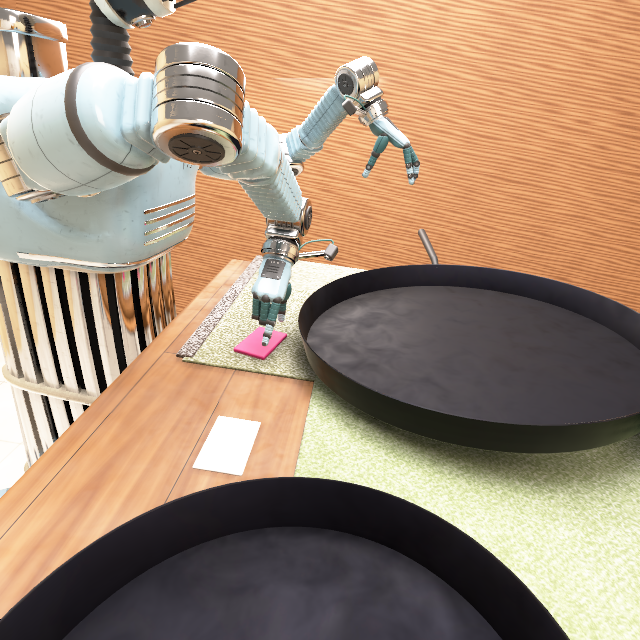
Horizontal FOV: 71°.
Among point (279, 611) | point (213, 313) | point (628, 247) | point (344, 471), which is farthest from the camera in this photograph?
point (628, 247)

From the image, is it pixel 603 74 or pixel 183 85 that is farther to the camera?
pixel 603 74

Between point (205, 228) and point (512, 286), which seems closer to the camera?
point (512, 286)

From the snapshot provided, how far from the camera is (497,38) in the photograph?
1.773 metres

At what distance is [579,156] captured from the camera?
6.294 ft

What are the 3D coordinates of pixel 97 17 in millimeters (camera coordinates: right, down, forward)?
(-341, -464, 680)

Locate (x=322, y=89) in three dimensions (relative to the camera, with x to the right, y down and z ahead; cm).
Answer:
(1.1, -99.4, 191.4)

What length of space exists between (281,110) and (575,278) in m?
1.590

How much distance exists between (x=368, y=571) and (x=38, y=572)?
295 mm

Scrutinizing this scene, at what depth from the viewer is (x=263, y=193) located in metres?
0.620

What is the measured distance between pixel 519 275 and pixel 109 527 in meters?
0.935

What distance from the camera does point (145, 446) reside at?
1.801 ft

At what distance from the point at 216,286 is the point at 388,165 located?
1.287 m

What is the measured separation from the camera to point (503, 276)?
3.406 feet

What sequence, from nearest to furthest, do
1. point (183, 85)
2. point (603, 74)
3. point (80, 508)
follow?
1. point (183, 85)
2. point (80, 508)
3. point (603, 74)

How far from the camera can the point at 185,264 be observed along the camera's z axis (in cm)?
232.3

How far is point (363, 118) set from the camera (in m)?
0.902

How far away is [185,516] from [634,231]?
2.312 m

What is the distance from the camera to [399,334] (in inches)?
33.27

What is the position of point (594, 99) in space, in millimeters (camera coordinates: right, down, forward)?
(1129, -907, 1825)

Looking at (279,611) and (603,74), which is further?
(603,74)

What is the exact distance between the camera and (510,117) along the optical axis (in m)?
1.884

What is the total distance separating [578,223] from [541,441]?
6.085 feet
